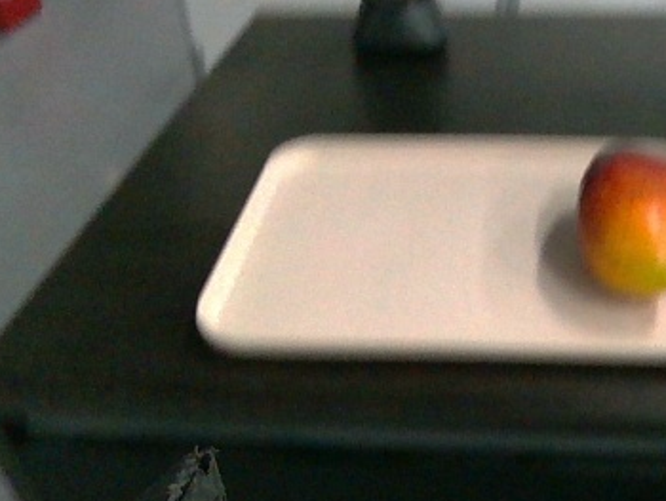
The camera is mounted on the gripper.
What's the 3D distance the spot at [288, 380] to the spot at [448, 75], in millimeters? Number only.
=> 391
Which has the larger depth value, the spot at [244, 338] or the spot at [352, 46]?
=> spot at [352, 46]
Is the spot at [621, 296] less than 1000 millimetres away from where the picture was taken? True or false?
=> True.
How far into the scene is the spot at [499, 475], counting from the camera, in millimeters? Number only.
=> 365
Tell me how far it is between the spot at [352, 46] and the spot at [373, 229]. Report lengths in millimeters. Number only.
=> 326
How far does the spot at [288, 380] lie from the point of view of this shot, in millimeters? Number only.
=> 398
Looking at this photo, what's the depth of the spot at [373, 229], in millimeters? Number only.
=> 499
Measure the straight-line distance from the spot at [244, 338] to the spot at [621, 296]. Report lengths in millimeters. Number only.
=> 207
